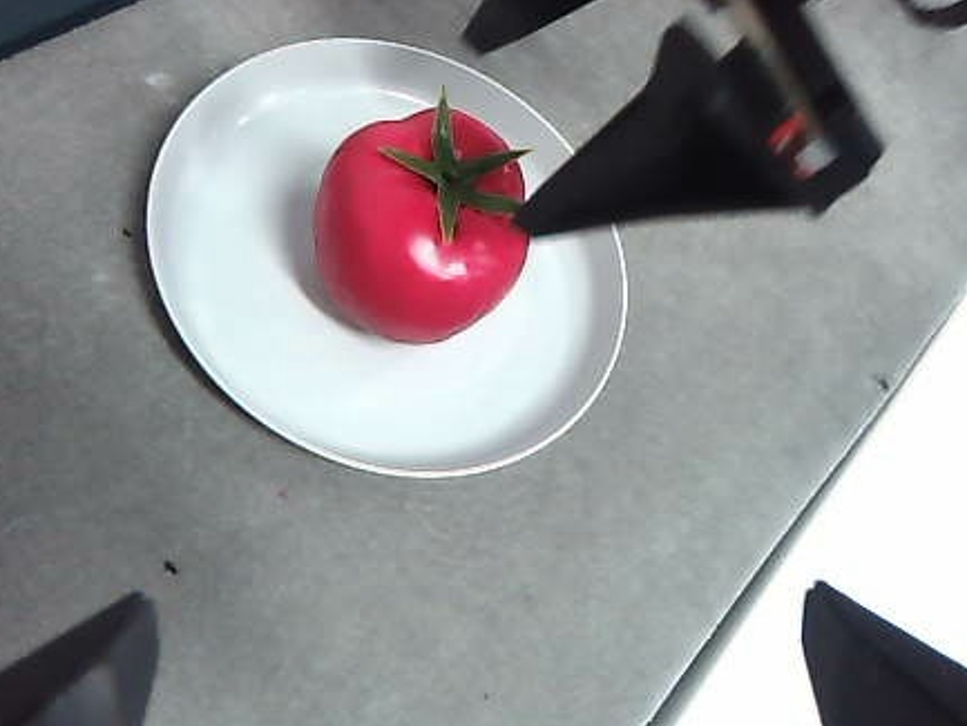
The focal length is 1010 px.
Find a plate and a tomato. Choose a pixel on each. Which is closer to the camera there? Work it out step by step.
Plate: at (470, 403), depth ≈ 38.3 cm
Tomato: at (418, 242), depth ≈ 34.0 cm
Depths: 34.0 < 38.3
Closer: tomato
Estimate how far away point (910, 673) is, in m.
0.096
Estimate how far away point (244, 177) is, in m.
0.386
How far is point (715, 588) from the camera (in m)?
0.394
